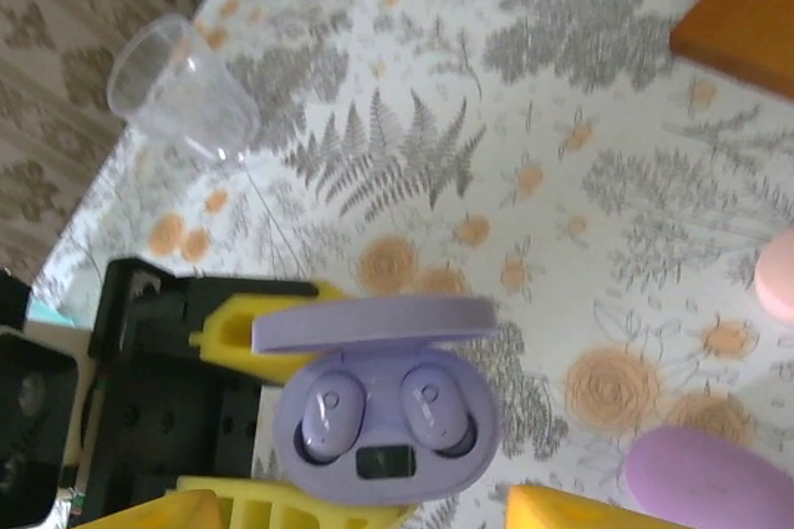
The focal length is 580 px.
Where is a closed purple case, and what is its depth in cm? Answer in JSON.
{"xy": [710, 487], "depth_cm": 21.7}
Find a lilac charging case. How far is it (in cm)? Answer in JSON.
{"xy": [389, 419], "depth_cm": 14.6}
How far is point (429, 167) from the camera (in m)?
0.368
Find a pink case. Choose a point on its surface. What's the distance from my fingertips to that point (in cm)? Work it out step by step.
Where the fingertips would meet: pixel (363, 516), depth ≈ 9.3 cm
Pink case: pixel (790, 276), depth ≈ 22.9 cm
Ahead = object depth - fingertip depth = 22.9 - 9.3 = 13.6 cm
Right of the fingertips ≈ 17.3 cm
Down from the fingertips ≈ -4.4 cm
Straight-line distance = √(ahead² + right² + down²) = √(13.6² + 17.3² + (-4.4)²) = 22.4 cm
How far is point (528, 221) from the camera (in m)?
0.321
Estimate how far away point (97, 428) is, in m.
0.169
